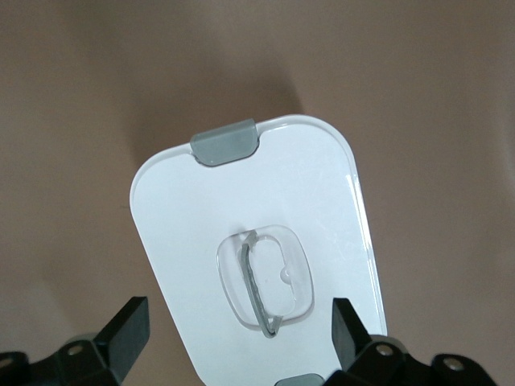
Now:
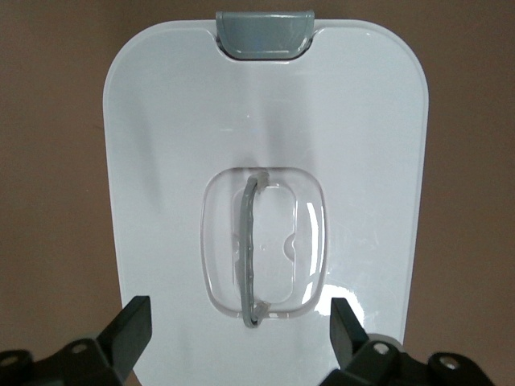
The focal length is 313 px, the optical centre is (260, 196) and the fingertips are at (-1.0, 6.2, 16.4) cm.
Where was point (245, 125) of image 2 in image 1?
[230, 206]
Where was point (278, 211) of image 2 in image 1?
[269, 254]
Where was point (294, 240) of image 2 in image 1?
[286, 270]
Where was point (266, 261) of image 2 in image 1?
[270, 289]
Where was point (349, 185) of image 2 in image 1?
[313, 226]
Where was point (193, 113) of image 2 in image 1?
[194, 207]
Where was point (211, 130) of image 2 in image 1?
[209, 215]
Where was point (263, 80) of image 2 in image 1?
[234, 174]
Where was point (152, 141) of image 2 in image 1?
[172, 231]
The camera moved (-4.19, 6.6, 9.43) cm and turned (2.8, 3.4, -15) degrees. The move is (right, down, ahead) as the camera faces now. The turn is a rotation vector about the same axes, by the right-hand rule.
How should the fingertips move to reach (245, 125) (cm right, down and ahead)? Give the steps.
Same point in image 1: (230, 206)
Lens distortion: small
Without the rotation = (230, 206) rotated by (-2.8, -3.4, 15) degrees = (208, 211)
Parallax in y = 211 - 125 = 86 px
Pixels from centre = 211 - 196 = 15 px
Depth = (focal length × move down - pixels from centre × move ahead) / parallax = (313 × 6.6 - 15 × 9.43) / 86 = (2065.8 - 141.45) / 86 = 1924.35 / 86 = 22.4 cm
Right of the camera = (x - centre x) × depth / focal length = (245 - 260) × 22.4 / 313 = -1.1 cm
Down from the camera = (y - centre y) × depth / focal length = (125 - 196) × 22.4 / 313 = -5.1 cm
Offset = (right, down, depth) - fingertips = (-1.1, -5.1, 22.4) - (-1.0, 6.2, 16.4) = (-0.1, -11.3, 6.0) cm
Between the fingers? no
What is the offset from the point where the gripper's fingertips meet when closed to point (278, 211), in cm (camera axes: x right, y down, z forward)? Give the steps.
Same point in image 1: (269, 254)
Lens distortion: small
Without the rotation = (269, 254) rotated by (-2.8, -3.4, 15) degrees = (233, 268)
Parallax in y = 268 - 211 = 57 px
Pixels from centre = 268 - 196 = 72 px
Depth = (focal length × move down - pixels from centre × move ahead) / parallax = (313 × 6.6 - 72 × 9.43) / 57 = (2065.8 - 678.96) / 57 = 1386.84 / 57 = 24.3 cm
Right of the camera = (x - centre x) × depth / focal length = (278 - 260) × 24.3 / 313 = 1.4 cm
Down from the camera = (y - centre y) × depth / focal length = (211 - 196) × 24.3 / 313 = 1.2 cm
Offset = (right, down, depth) - fingertips = (1.4, 1.2, 24.3) - (-1.0, 6.2, 16.4) = (2.4, -5.0, 7.9) cm
Between the fingers? no
